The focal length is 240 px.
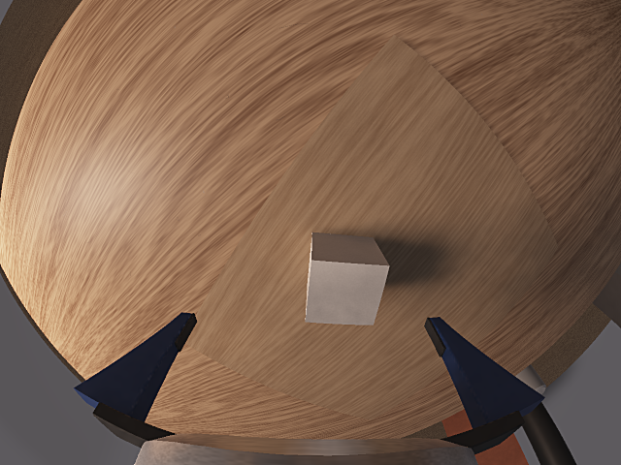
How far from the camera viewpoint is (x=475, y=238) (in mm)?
137

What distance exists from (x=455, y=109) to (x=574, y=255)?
0.213 m

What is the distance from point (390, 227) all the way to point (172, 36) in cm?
17.8

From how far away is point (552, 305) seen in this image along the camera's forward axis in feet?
0.535

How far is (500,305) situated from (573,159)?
146 millimetres

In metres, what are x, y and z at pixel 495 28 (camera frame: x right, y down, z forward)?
(0.123, -0.136, 0.087)

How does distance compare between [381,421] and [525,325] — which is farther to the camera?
[381,421]

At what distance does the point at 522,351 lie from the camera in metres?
0.185

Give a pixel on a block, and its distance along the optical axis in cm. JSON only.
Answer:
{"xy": [344, 279], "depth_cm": 10.7}

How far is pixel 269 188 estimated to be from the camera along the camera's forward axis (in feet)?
0.427

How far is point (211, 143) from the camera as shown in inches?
4.78

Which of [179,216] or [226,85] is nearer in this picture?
[226,85]

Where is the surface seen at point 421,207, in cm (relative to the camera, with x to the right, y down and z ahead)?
(6.4, -1.4, 13.1)

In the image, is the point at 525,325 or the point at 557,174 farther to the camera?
the point at 525,325

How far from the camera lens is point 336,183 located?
127 millimetres

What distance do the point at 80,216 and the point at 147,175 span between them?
0.091 metres

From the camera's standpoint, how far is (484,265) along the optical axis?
0.471 ft

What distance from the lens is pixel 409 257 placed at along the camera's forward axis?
5.57 inches
